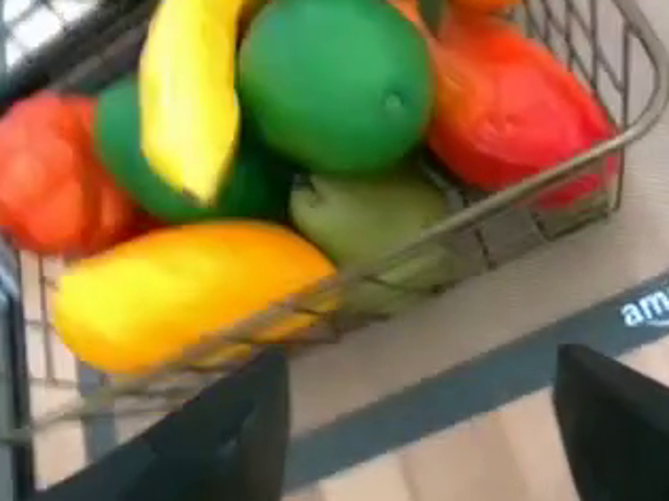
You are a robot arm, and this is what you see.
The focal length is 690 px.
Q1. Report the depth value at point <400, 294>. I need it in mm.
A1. In camera coordinates, point <400, 294> has a depth of 309 millimetres.

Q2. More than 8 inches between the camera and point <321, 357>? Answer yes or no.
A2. yes

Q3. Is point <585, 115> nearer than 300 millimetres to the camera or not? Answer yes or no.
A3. yes

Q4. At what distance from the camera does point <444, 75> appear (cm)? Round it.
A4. The depth of point <444, 75> is 26 centimetres.

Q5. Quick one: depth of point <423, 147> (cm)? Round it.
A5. In this image, the depth of point <423, 147> is roughly 29 centimetres.

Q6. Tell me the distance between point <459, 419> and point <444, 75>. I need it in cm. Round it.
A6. Straight-line distance, point <459, 419> to point <444, 75>: 15 centimetres.

